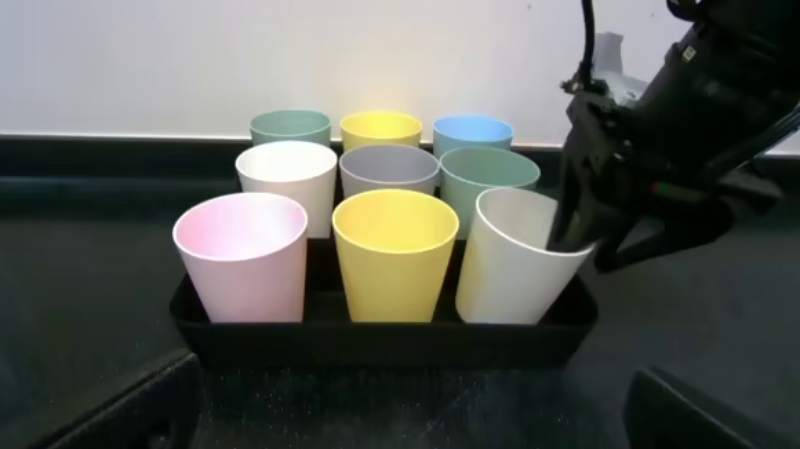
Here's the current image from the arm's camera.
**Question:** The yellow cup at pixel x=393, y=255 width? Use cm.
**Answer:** 6.8 cm.

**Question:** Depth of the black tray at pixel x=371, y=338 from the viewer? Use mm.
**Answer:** 273 mm.

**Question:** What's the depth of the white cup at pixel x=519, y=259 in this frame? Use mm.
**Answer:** 254 mm.

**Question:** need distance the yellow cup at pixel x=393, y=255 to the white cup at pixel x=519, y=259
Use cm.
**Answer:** 7.2 cm.

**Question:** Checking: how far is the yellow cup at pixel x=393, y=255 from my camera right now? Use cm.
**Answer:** 24.6 cm.

